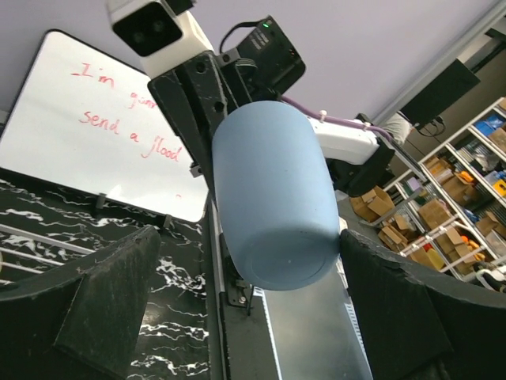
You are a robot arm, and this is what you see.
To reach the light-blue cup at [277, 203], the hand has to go right.
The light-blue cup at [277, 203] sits 14 centimeters from the camera.
